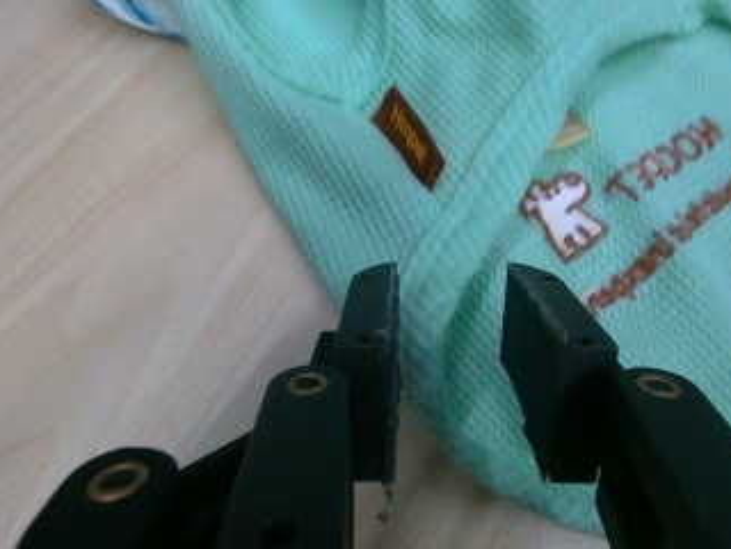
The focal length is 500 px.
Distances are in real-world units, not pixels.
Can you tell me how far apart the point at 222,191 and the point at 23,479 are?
0.274 ft

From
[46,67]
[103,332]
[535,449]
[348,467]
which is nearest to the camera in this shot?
[348,467]

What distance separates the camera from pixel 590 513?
0.092m

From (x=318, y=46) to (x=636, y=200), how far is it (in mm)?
98

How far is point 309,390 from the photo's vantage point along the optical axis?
0.227ft

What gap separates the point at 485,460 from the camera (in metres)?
0.103

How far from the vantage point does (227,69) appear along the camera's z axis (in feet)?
0.439

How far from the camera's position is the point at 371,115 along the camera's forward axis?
13.8 centimetres

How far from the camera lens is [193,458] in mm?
121

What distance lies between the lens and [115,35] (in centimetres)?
16.0

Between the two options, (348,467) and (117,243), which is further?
(117,243)

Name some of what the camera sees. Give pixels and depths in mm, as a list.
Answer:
- mint-green garment [631, 229]: 119 mm

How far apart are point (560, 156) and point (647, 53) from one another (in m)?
0.052

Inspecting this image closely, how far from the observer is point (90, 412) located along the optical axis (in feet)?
0.412

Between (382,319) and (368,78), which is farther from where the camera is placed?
(368,78)

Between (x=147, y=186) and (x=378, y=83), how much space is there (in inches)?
2.78

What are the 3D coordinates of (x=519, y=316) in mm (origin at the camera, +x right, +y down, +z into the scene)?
(29, 8, 91)

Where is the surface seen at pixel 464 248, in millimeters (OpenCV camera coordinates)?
(23, -6, 110)
